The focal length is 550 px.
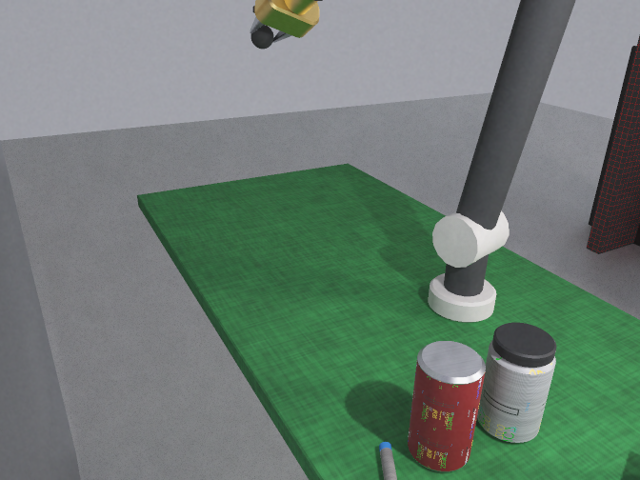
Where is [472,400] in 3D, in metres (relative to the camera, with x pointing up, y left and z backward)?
(-0.154, -0.147, -0.521)

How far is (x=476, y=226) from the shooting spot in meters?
0.748

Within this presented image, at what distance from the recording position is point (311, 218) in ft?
3.778

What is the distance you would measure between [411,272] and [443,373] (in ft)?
1.437

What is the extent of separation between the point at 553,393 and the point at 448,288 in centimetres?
21.3

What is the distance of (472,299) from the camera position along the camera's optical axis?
800mm

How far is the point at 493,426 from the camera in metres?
0.593

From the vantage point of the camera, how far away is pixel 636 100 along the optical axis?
2.280 meters

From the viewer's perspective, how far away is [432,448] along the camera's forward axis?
0.545 meters

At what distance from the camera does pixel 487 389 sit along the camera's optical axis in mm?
591

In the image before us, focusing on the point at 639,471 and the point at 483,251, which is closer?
the point at 639,471

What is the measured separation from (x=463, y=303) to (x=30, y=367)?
22.77 inches

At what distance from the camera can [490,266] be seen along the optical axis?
0.969 meters

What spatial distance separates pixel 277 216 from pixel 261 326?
0.406 metres

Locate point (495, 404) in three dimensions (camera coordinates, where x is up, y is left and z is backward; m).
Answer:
(-0.176, -0.188, -0.582)
